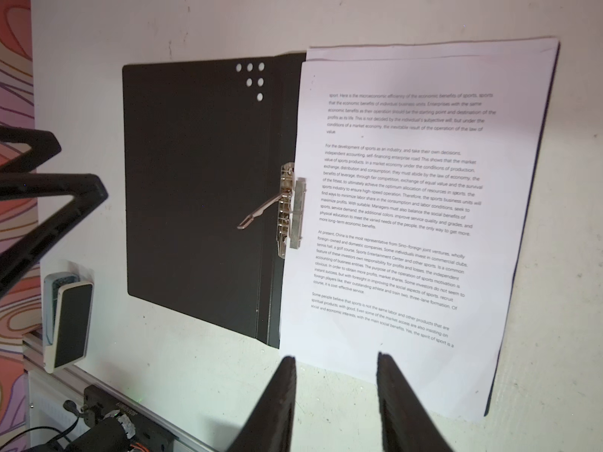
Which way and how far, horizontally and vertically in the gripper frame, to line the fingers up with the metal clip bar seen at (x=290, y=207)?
Left by 4.4 centimeters; down by 2.3 centimeters.
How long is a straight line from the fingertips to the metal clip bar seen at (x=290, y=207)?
20.3 centimeters.
